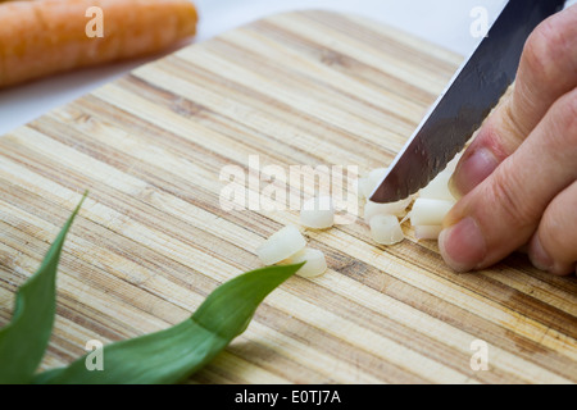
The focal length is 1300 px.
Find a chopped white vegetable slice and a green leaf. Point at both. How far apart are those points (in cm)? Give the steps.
Chopped white vegetable slice: at (281, 245), depth ≈ 36.3 cm
Green leaf: at (181, 338), depth ≈ 32.6 cm
Offset in the image plane ≈ 3.3 cm
Depth offset = 36.3 - 32.6 = 3.7 cm
Total distance = sqrt(offset in the image plane^2 + depth offset^2) = sqrt(3.3^2 + 3.7^2) = 5.0 cm
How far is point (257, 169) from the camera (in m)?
0.400
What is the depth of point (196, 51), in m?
0.459
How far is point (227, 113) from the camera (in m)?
0.426
